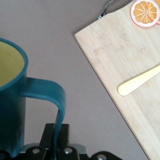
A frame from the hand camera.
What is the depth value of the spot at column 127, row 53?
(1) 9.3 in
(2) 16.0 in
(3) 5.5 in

2

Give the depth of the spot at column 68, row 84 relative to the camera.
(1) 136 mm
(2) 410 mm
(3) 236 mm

2

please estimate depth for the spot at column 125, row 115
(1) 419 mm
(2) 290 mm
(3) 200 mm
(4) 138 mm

1

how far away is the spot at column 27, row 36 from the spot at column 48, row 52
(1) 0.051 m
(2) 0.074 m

1

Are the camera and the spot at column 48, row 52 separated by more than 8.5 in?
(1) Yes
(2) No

1

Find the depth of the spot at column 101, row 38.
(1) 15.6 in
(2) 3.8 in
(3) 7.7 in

1

